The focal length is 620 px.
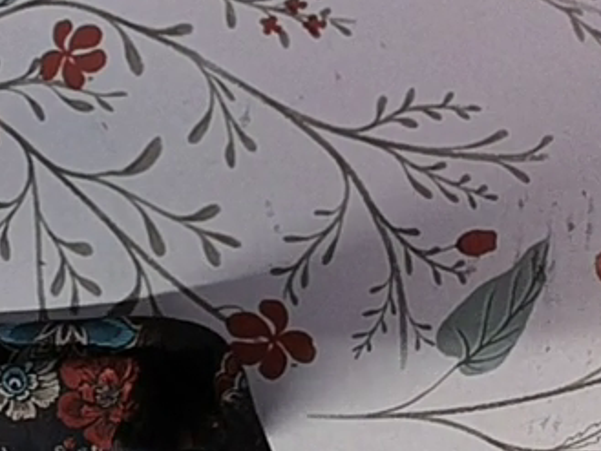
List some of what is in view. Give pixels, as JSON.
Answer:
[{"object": "tie", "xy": [24, 395]}]

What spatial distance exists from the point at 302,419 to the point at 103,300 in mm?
53

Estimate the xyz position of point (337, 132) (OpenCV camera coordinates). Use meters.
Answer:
(0.007, -0.019, 0.124)

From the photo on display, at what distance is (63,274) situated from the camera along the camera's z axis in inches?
5.34

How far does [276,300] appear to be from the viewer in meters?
0.132

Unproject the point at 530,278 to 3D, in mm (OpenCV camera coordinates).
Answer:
(49, 11, 127)

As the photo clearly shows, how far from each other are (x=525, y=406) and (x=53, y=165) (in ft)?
0.392

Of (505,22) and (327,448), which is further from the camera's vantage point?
(327,448)

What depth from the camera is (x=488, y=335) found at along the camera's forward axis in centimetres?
13.0

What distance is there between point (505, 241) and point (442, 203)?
16 mm

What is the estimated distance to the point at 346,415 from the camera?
136 millimetres

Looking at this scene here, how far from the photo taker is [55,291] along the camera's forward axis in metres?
0.137

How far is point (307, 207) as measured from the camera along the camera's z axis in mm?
128

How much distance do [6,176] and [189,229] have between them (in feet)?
0.149

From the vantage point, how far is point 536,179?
0.403ft

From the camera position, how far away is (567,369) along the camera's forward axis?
13.0 centimetres
